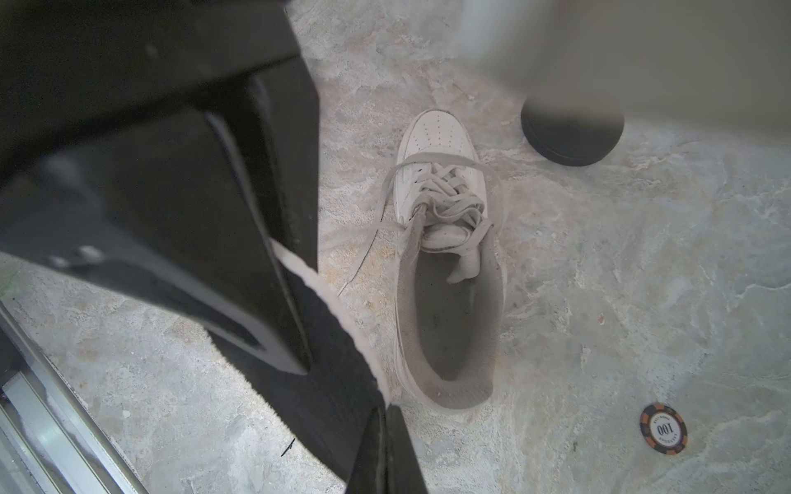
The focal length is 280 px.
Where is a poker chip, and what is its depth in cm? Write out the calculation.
Position in the image: (664, 429)
Endpoints: (646, 441), (681, 417)
Size in the image = √((681 − 646)² + (441 − 417)²) = 42 px
True size ≈ 4.2 cm
Distance = focal length × true size ÷ size in the image = 280 × 4.2 ÷ 42 = 28.0 cm
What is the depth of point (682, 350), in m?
0.282
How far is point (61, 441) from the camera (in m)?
0.273
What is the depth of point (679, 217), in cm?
31.9
